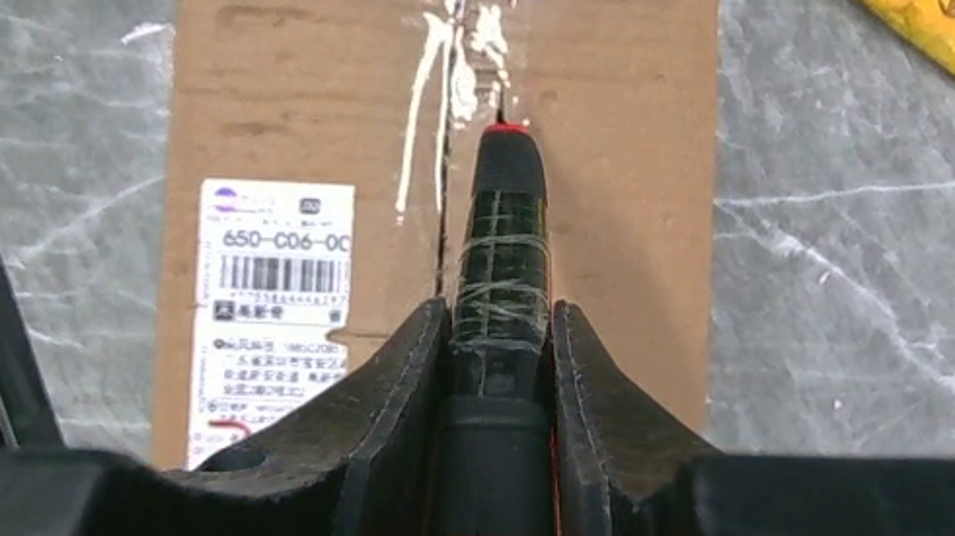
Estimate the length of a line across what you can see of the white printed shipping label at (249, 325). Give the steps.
True size: about 4.6 cm
Endpoints: (193, 323), (334, 330)
Size in pixels = sqrt((334 - 193)^2 + (330 - 323)^2) = 141 px
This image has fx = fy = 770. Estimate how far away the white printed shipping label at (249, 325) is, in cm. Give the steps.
Distance = focal length * true size / size in pixels = 770 * 4.6 / 141 = 25.1 cm
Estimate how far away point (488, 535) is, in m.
0.101
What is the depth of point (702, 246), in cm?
26.4
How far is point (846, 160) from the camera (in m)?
0.464
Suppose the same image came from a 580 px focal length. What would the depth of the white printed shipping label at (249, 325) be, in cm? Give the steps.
Distance = focal length * true size / size in pixels = 580 * 4.6 / 141 = 18.9 cm
